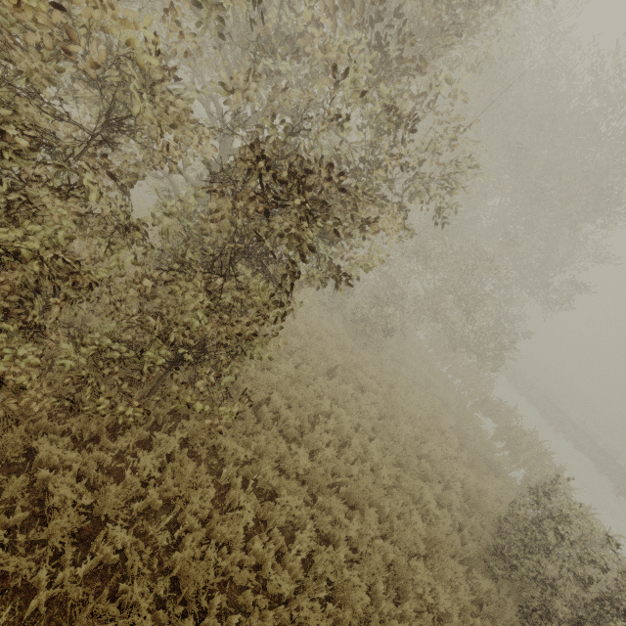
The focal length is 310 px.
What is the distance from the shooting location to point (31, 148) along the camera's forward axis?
2.69 m

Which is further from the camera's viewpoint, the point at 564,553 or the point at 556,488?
the point at 556,488

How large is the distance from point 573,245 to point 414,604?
18.3m

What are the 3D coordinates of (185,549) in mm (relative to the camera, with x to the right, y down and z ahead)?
(-1900, 3517, 4660)

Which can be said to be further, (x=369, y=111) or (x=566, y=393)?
(x=566, y=393)

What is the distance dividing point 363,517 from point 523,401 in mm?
31901

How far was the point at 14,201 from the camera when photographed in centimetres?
287

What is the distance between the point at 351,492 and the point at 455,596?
2880mm

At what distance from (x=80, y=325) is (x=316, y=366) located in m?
6.57

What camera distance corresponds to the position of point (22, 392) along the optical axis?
4.28m

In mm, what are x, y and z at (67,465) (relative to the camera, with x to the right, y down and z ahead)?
(-3621, 2247, 4625)

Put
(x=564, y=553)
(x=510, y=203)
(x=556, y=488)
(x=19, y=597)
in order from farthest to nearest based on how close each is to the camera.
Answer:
(x=510, y=203), (x=556, y=488), (x=564, y=553), (x=19, y=597)

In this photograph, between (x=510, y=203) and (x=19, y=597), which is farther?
(x=510, y=203)

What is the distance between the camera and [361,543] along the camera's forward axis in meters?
6.52

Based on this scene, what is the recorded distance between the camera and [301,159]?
3.06 meters

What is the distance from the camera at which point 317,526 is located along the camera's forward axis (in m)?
6.50

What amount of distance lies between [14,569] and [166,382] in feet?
11.7

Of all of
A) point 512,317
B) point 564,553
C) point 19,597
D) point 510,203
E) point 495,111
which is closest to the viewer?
point 19,597

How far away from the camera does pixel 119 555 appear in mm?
4344

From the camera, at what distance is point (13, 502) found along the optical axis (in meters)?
4.11

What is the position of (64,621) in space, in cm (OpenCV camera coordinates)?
(-288, 357, 362)

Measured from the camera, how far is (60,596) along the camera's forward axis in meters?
3.72

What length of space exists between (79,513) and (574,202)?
1825 cm
